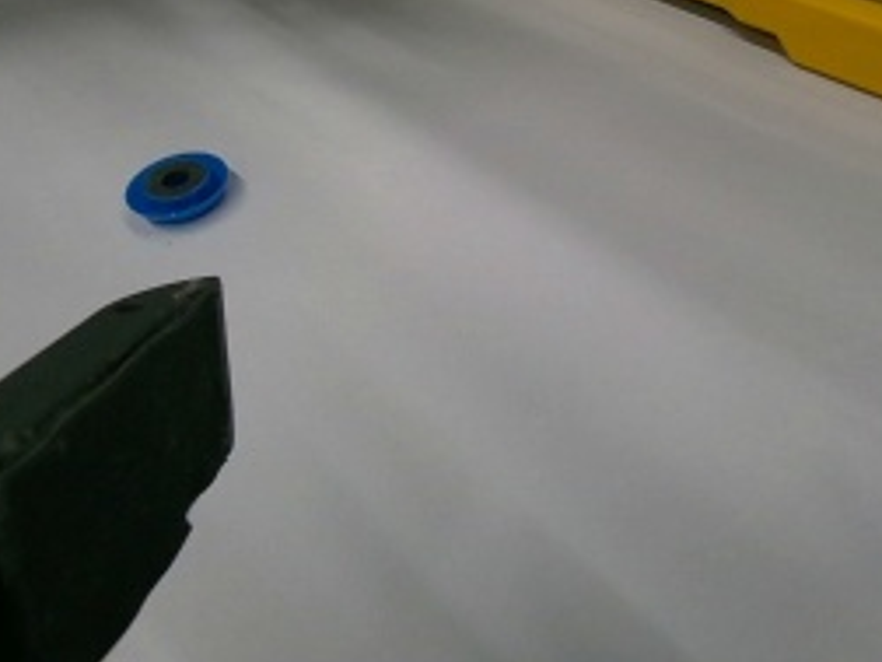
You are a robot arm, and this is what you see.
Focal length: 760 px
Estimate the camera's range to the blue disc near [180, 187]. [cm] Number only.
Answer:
22.3
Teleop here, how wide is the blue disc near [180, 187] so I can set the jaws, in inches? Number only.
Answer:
1.1
